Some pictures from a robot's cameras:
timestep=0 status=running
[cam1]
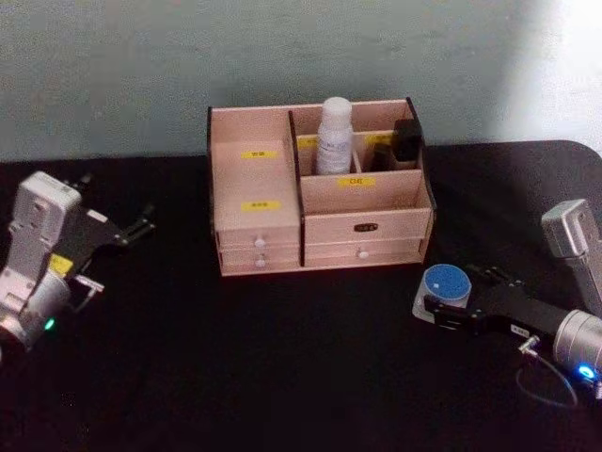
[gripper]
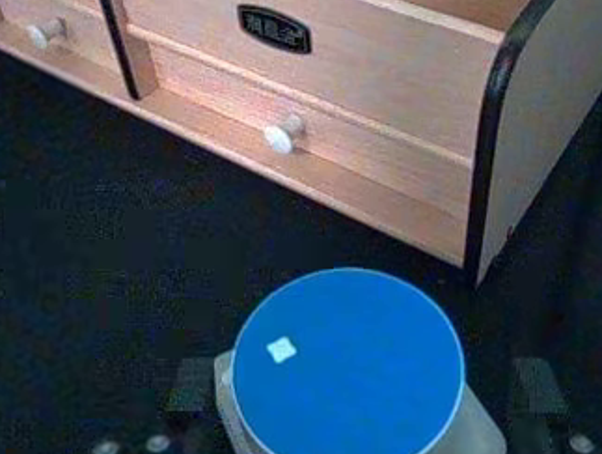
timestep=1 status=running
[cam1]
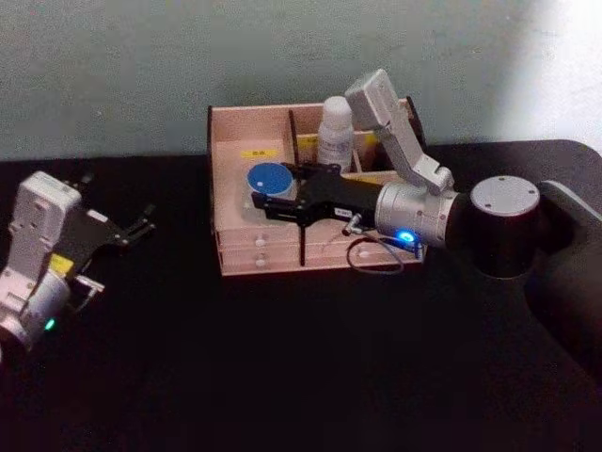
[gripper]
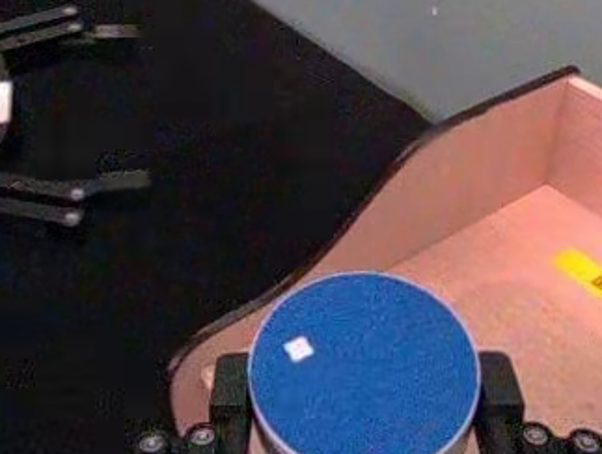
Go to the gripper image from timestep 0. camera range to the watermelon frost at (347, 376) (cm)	16.7
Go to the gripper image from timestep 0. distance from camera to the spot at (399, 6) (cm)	20.5
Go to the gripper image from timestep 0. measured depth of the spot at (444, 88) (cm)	21.3
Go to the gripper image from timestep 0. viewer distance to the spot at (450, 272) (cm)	25.3
